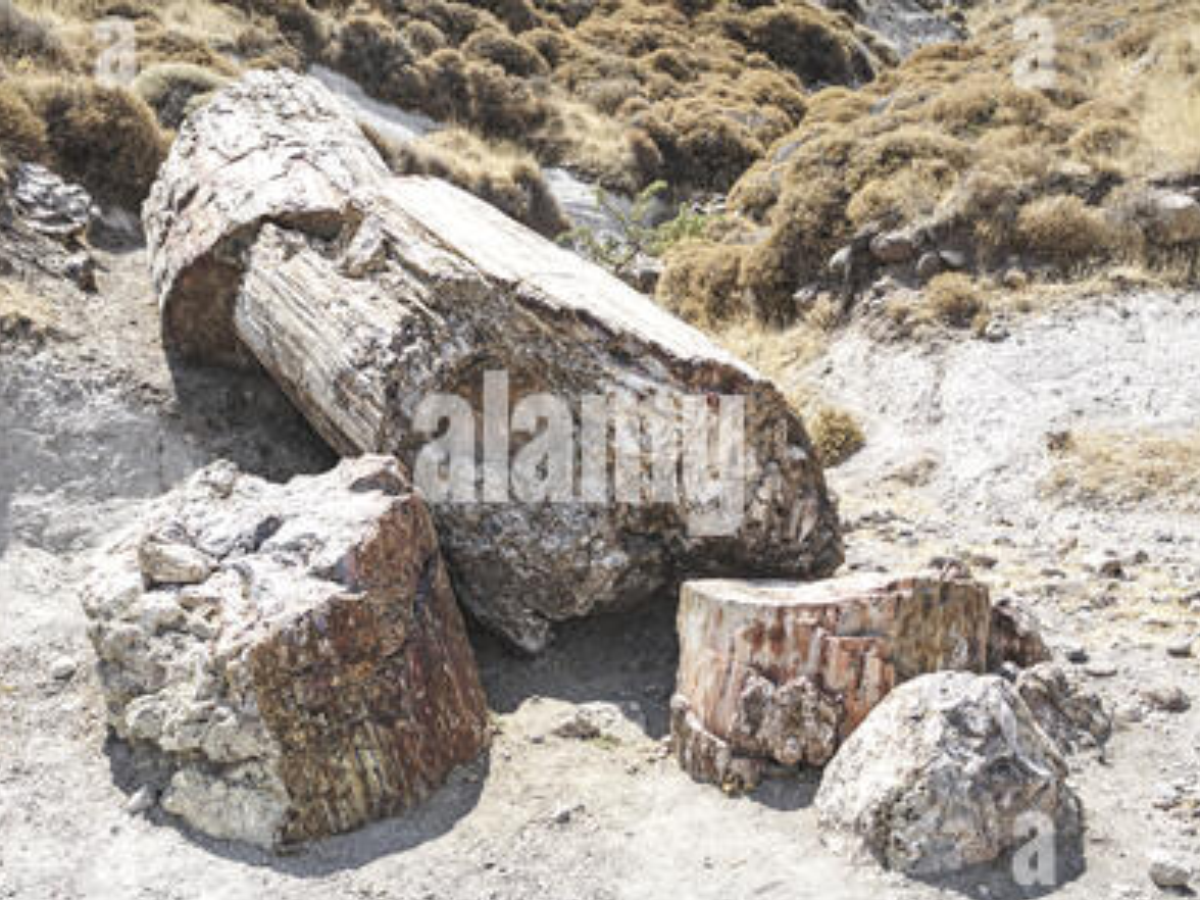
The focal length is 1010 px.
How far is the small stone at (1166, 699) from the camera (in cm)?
505.1
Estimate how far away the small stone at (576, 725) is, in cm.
535.9
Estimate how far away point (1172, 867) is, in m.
3.806
